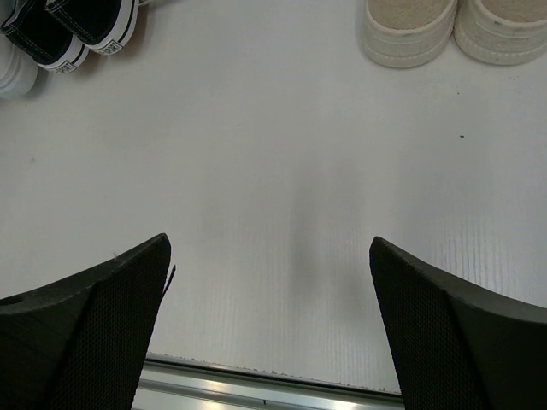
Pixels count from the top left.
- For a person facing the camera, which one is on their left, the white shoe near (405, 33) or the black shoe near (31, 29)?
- the white shoe
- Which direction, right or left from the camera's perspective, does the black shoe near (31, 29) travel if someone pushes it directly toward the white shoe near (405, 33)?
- right
